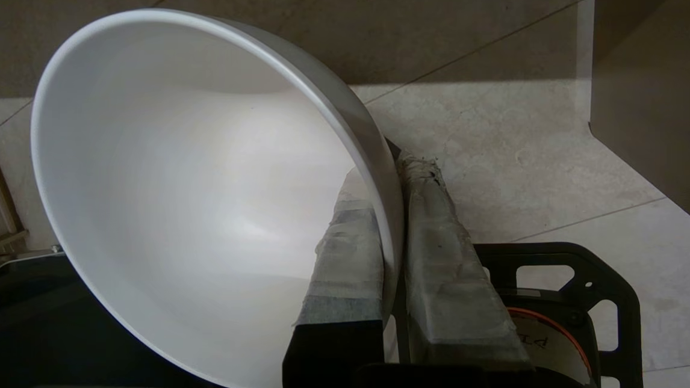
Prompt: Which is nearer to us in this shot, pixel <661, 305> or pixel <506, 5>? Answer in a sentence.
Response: Pixel <506, 5> is closer to the camera.

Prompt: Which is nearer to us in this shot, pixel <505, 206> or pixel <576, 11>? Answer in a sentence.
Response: Pixel <576, 11> is closer to the camera.

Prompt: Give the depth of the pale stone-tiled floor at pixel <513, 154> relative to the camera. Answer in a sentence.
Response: It's 0.645 m away.

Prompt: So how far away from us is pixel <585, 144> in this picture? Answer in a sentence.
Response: That's 0.606 m.

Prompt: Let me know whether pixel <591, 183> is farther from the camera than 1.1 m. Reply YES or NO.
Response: NO

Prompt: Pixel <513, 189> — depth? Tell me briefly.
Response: Approximately 0.666 m.

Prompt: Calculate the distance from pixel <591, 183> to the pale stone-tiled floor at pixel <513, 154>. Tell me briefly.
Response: Looks like 0.135 m.

